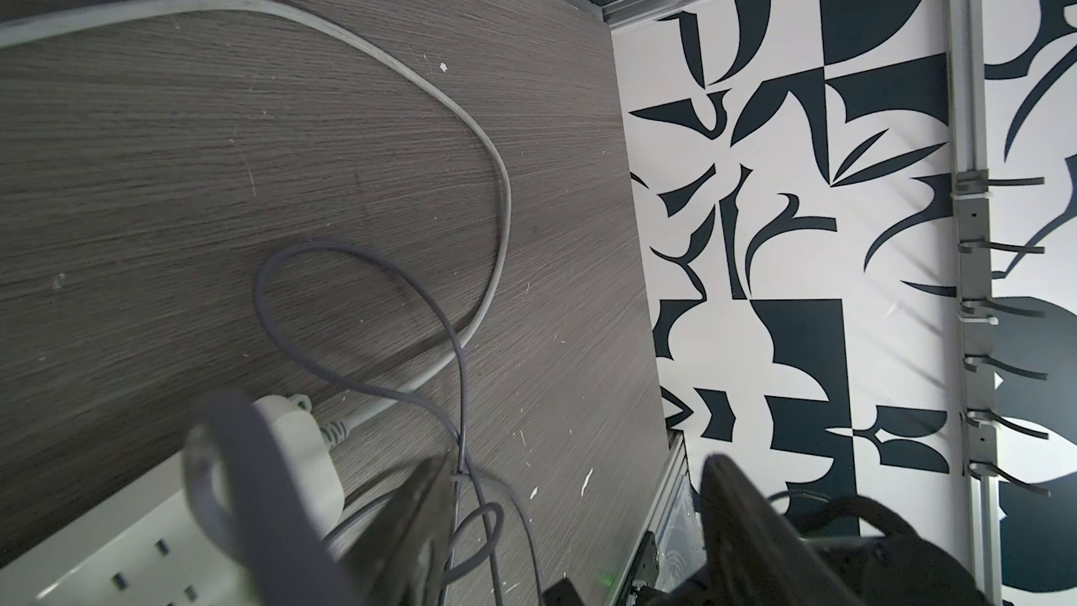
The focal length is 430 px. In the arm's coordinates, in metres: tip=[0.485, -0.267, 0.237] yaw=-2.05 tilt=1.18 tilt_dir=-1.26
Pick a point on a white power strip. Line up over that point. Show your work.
White power strip: pixel (130, 572)
Spot straight below the gripper: (568, 483)
Error right in the picture: about -0.022 m
Error up in the picture: about -0.041 m
Picture right, in the arm's axes = (cos(yaw), sin(yaw)) = (cos(-2.05), sin(-2.05)) = (-0.461, -0.887)
Picture up, in the arm's axes = (-sin(yaw), cos(yaw)) = (0.887, -0.461)
Move = error right * picture right + error up * picture up = -0.022 * (-0.461, -0.887) + (-0.041) * (0.887, -0.461) = (-0.026, 0.038) m
Target = tip + move = (0.485, -0.267) + (-0.026, 0.038) = (0.459, -0.229) m
Distance to move = sqrt((-0.026)^2 + 0.038^2) = 0.046 m
Lined up already (within 0.02 m)? 0.046 >= 0.02, so no
